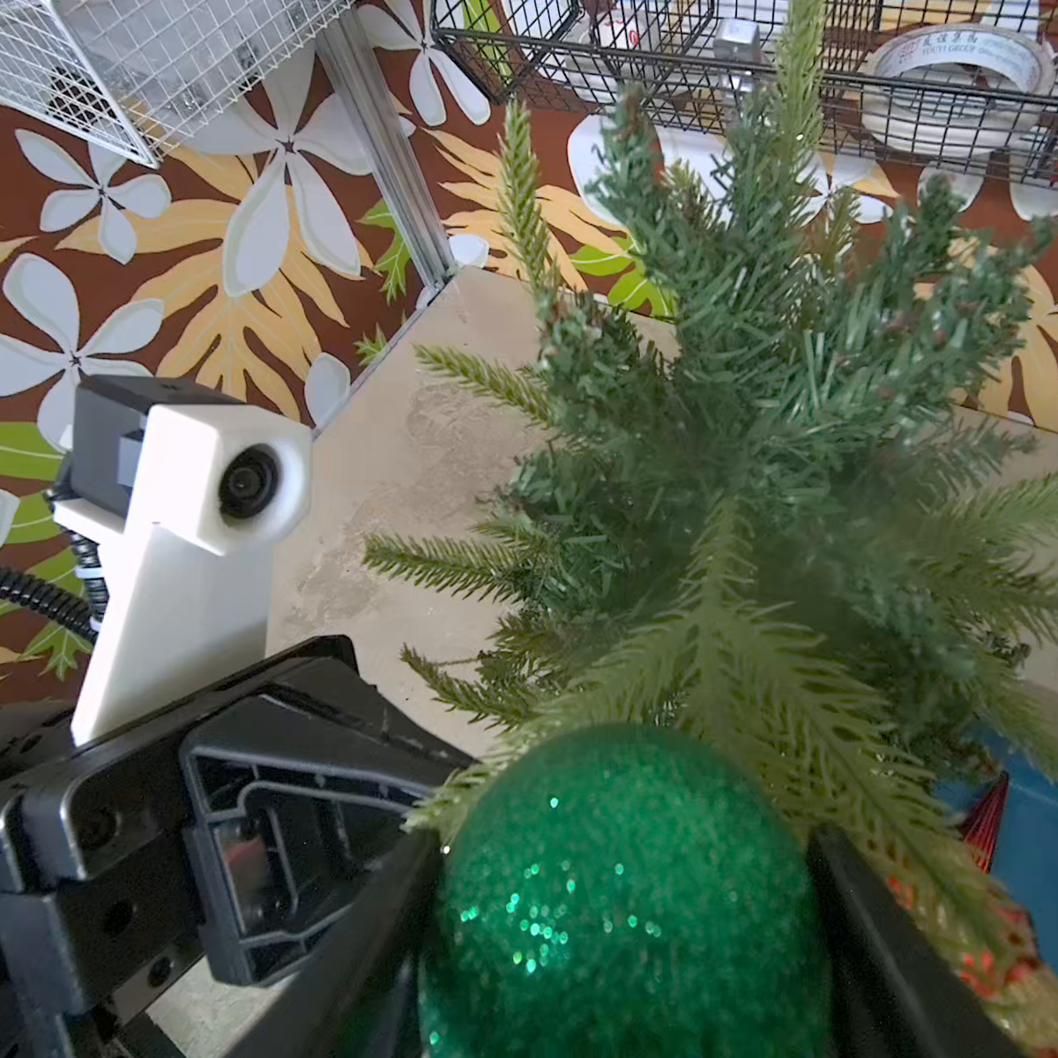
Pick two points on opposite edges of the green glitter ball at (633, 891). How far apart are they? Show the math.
Actual size ~ 4.8 cm
Endpoints: (439, 891), (812, 891)
Apparent size = 812 - 439 = 373 px
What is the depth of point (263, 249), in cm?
59.7
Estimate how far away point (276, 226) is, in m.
0.600
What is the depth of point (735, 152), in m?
0.176
